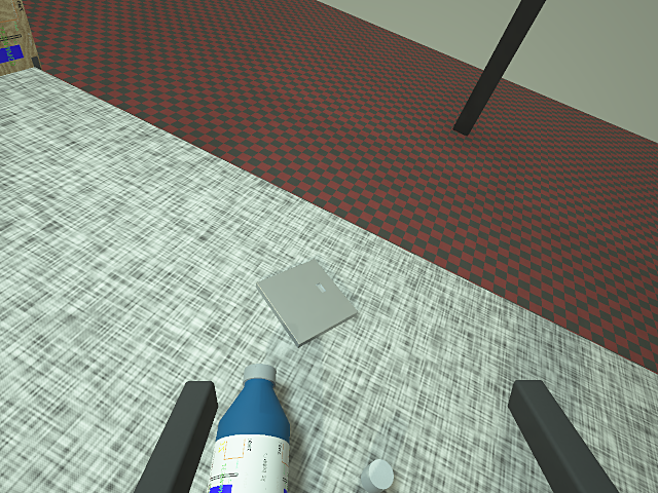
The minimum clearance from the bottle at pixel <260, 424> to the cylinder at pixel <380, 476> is 72 millimetres.
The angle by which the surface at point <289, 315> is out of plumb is 90°.
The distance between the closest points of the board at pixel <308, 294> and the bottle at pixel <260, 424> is 53 millimetres.
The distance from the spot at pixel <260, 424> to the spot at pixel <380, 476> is 119 millimetres.
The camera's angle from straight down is 45°.
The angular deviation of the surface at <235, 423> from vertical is 57°.
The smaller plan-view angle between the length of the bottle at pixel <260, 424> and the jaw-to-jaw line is 88°.
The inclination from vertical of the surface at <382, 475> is 90°.
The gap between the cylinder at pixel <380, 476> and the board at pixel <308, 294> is 132 millimetres.
